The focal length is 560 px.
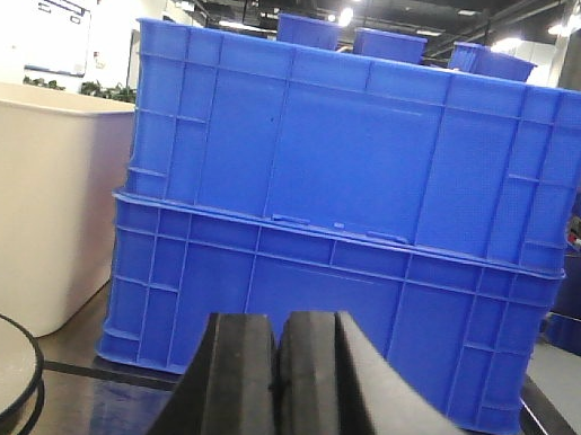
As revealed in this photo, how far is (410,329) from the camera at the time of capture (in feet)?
1.730

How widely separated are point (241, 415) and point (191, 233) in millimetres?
436

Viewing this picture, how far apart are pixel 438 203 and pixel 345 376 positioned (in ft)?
1.421

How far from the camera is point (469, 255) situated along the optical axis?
1.679 ft

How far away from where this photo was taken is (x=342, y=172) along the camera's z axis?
50.2 cm

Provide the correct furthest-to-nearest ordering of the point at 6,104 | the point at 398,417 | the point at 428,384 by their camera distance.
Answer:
the point at 428,384, the point at 6,104, the point at 398,417

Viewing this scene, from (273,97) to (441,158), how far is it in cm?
15.8

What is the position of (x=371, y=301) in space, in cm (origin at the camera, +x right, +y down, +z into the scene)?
(7.5, 7.8, 52.3)

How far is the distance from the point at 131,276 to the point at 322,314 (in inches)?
17.31

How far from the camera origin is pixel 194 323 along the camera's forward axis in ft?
1.735

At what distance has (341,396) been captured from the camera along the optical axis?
8.9 centimetres

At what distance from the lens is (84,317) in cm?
61.0

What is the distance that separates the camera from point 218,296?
525mm

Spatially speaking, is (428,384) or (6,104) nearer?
(6,104)

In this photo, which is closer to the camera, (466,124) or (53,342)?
(466,124)

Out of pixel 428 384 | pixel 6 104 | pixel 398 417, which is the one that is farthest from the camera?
pixel 428 384

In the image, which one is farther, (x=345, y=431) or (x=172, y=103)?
(x=172, y=103)

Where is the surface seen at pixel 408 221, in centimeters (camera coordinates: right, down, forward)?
(10.7, 0.3, 50.9)

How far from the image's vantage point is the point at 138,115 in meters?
0.499

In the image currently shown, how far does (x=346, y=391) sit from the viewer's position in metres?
0.089

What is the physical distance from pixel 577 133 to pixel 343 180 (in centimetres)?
20.3

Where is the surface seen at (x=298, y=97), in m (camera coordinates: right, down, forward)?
(0.007, -0.106, 0.491)

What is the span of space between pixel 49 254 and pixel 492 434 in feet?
1.489
